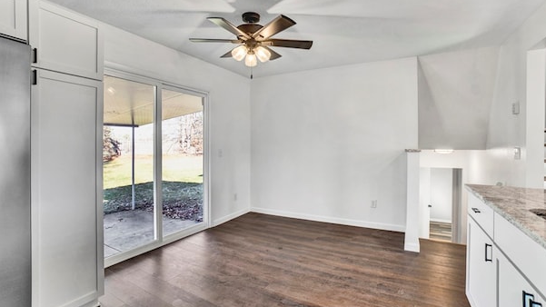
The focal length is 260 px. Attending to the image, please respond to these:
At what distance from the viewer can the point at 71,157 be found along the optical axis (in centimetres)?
200

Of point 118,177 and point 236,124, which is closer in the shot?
point 118,177

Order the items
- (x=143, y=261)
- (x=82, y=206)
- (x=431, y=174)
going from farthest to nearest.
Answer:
(x=431, y=174)
(x=143, y=261)
(x=82, y=206)

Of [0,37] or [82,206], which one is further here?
[82,206]

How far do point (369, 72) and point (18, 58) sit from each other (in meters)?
4.11

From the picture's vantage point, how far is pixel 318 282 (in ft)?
8.42

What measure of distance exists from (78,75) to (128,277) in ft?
6.43

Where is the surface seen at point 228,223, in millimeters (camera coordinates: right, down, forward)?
(-759, 1196, 4412)

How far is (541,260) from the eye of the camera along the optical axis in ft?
3.21

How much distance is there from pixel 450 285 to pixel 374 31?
2.73 meters

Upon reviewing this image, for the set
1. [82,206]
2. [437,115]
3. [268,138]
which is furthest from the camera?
[268,138]

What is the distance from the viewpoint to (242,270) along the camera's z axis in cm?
279

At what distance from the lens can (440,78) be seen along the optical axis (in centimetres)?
391

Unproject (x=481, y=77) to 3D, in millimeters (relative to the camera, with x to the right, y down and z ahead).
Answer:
(2910, -1058, 3679)

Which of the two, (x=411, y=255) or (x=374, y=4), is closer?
(x=374, y=4)

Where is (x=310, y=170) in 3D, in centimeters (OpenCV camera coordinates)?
(66, 30, 467)

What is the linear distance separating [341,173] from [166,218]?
9.24ft

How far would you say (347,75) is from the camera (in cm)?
432

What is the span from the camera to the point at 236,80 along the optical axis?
4.80 metres

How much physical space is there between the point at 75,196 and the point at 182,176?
1838 mm

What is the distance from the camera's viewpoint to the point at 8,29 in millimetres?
1634

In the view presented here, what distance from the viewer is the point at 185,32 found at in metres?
2.99

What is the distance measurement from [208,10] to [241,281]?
8.74 feet
